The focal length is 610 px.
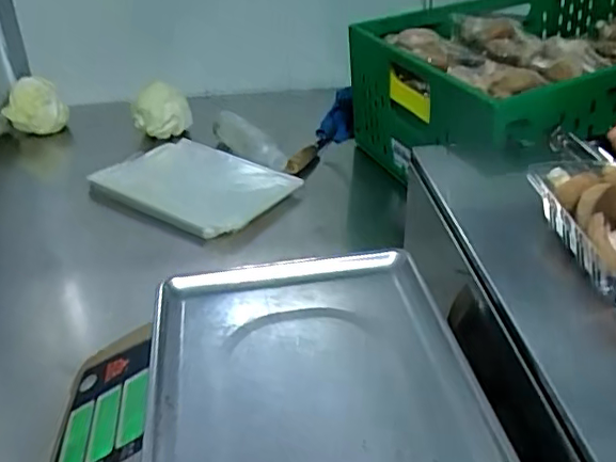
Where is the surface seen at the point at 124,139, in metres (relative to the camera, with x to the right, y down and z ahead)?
(-0.311, -0.156, 1.044)

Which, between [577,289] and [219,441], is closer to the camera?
[219,441]

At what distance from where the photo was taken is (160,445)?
42.5 cm

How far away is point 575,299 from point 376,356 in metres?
0.165

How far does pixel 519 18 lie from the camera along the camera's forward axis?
1.031 m

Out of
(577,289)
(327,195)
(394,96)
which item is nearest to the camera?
(577,289)

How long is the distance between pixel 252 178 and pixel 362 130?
219mm

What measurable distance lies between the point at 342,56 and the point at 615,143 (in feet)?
1.603

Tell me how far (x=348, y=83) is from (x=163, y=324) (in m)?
0.641

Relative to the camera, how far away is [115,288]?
4.188 feet

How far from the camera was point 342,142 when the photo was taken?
1007 mm

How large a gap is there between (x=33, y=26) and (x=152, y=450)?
903mm

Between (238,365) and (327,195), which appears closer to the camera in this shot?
(238,365)

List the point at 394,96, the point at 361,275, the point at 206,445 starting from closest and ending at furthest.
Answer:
the point at 206,445 → the point at 361,275 → the point at 394,96

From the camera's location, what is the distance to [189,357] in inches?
19.05

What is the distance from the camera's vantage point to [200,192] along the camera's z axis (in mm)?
842

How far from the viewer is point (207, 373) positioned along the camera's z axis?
1.556 ft

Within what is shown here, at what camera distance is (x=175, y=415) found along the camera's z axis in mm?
435

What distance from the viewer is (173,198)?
2.720ft

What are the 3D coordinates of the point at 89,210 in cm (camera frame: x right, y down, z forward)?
(-42.9, -4.0, 121.2)

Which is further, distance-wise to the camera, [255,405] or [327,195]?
[327,195]

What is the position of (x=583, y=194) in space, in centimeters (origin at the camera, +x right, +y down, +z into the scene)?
(23.1, -3.0, 50.8)

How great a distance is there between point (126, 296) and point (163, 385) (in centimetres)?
85.5
